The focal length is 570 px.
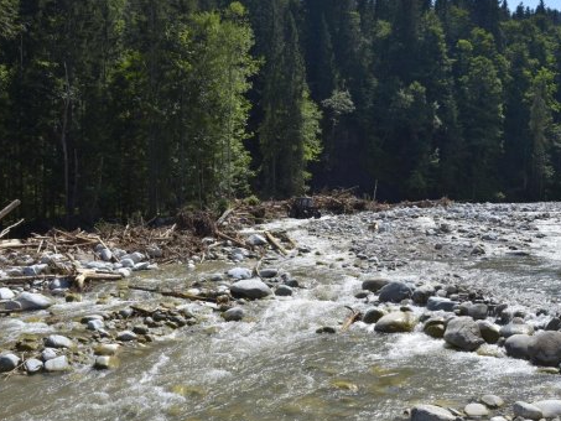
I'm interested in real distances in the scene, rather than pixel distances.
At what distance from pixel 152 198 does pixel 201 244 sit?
11369 millimetres

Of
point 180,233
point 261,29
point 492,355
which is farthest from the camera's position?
point 261,29

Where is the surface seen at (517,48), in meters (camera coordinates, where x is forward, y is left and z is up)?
(76.80, -32.89, 22.49)

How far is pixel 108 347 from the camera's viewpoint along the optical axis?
8.62 metres

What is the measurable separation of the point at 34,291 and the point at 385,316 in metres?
7.24

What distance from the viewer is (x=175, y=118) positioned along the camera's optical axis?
27.7 meters

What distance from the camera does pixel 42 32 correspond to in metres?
27.3

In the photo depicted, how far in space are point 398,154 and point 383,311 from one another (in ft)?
172

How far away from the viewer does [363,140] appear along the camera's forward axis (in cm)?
6196

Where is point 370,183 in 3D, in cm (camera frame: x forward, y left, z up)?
(5964, -961, 283)

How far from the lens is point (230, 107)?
2923 cm

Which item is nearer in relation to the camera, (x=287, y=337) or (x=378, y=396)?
(x=378, y=396)

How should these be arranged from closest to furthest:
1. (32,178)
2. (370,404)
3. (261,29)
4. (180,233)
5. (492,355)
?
(370,404)
(492,355)
(180,233)
(32,178)
(261,29)

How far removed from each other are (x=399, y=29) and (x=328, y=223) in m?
51.3

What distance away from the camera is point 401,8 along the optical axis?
67628mm

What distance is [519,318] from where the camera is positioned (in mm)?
9191

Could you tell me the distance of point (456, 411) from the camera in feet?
19.9

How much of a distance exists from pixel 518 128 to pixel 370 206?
45.7m

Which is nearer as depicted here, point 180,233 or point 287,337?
point 287,337

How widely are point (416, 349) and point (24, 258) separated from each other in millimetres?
10429

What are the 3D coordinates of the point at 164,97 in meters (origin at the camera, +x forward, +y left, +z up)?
(27.42, 5.55, 5.42)

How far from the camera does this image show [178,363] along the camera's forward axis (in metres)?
8.17

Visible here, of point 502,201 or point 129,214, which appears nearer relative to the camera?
point 129,214
